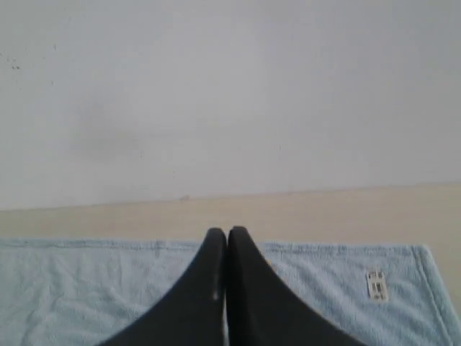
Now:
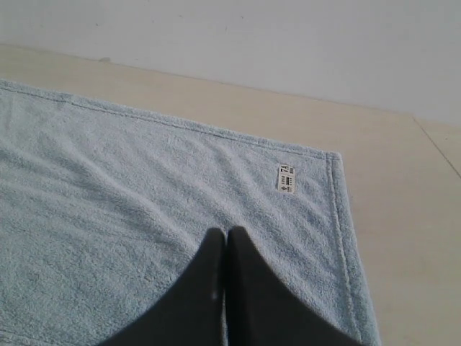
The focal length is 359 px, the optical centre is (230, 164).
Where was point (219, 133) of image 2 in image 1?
[298, 248]
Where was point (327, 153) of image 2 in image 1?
[412, 248]
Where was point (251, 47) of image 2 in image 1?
[308, 157]
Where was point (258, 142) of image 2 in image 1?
[338, 250]
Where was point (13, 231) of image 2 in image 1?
out of view
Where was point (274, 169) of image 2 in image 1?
[362, 276]
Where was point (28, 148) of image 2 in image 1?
[140, 301]
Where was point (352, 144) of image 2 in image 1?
[436, 230]
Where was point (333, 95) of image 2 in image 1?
[401, 180]
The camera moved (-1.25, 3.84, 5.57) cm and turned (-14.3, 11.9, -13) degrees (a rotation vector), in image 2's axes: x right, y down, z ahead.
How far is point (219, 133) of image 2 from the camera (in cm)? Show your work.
In image 1: (298, 248)
Lens distortion: small
Corrected for the turn = (298, 248) rotated by (14.3, -11.9, 13) degrees = (212, 161)
Parallax in y = 161 - 133 = 28 px
Pixels from centre = 161 - 164 = -3 px
Depth = (focal length × move down - pixels from centre × move ahead) / parallax = (359 × 3.84 - (-3) × 5.57) / 28 = (1378.56 - (-16.71)) / 28 = 1395.27 / 28 = 49.8 cm
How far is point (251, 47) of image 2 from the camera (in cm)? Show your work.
In image 1: (308, 157)
Lens distortion: small
Corrected for the turn = (308, 157) rotated by (14.3, -11.9, 13) degrees = (244, 76)
Parallax in y = 76 - 47 = 29 px
Pixels from centre = 76 - 164 = -88 px
Depth = (focal length × move down - pixels from centre × move ahead) / parallax = (359 × 3.84 - (-88) × 5.57) / 29 = (1378.56 - (-490.16)) / 29 = 1868.72 / 29 = 64.4 cm
